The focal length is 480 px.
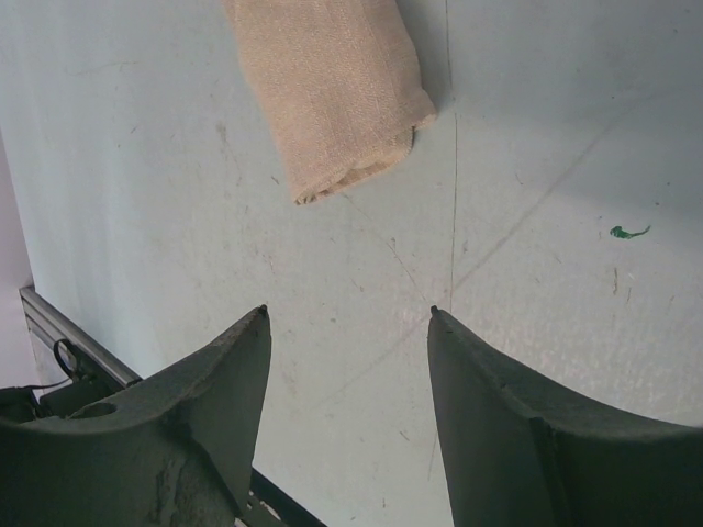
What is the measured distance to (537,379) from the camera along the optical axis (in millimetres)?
92

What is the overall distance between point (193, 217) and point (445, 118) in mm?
221

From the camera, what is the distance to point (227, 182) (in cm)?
31.5

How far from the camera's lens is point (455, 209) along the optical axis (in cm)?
20.8

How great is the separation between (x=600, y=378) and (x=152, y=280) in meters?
0.37

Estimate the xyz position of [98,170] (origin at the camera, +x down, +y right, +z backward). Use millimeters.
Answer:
(-88, -240, -446)

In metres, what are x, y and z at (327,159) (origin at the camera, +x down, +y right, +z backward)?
(-0.046, -0.011, -0.211)

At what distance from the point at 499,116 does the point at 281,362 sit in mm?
216

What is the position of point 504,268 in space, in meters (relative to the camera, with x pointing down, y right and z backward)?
(0.002, 0.065, -0.200)

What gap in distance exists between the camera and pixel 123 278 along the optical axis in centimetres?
47.0

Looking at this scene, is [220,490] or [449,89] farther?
[449,89]

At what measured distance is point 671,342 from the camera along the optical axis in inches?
6.49

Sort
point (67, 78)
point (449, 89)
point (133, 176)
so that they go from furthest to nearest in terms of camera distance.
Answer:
point (67, 78), point (133, 176), point (449, 89)

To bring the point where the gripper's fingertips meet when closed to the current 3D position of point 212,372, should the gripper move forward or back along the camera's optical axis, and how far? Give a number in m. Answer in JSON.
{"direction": "back", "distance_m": 0.058}

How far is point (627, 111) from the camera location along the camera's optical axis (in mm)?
157

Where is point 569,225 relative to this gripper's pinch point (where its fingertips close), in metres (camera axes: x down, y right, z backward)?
(-0.031, 0.083, -0.028)

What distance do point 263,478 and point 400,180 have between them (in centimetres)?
28.4

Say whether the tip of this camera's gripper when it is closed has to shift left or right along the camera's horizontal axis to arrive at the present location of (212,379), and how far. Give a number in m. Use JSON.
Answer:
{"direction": "left", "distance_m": 0.025}

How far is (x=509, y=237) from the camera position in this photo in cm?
19.5

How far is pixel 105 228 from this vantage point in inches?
18.50

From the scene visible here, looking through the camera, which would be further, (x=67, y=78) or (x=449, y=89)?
(x=67, y=78)

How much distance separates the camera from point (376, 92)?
19.2cm

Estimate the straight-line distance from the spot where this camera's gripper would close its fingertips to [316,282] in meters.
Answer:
0.13

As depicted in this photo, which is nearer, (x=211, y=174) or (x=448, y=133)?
(x=448, y=133)

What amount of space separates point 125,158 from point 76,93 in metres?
0.10

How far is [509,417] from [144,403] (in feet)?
0.19

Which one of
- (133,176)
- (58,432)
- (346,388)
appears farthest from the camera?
(133,176)
